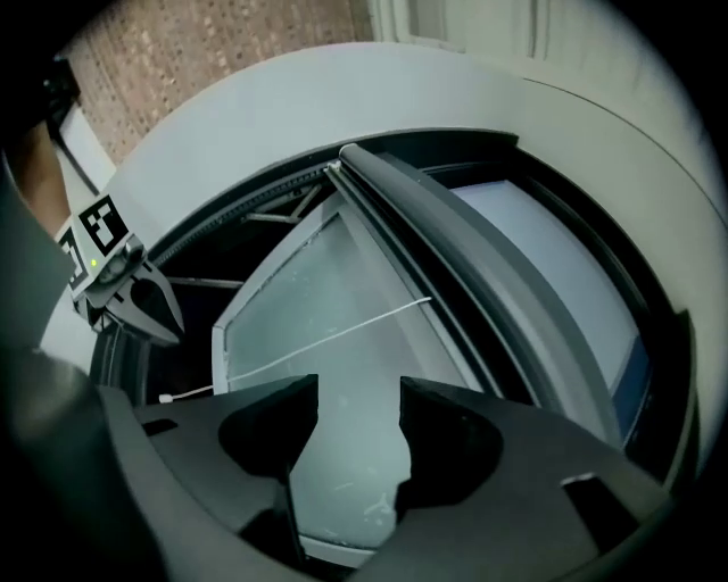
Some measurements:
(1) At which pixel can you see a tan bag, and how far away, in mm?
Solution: Can't see any tan bag.
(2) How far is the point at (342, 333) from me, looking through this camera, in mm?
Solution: 317
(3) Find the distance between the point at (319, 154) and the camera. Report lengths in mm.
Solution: 348
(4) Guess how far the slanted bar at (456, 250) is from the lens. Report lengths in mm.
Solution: 145
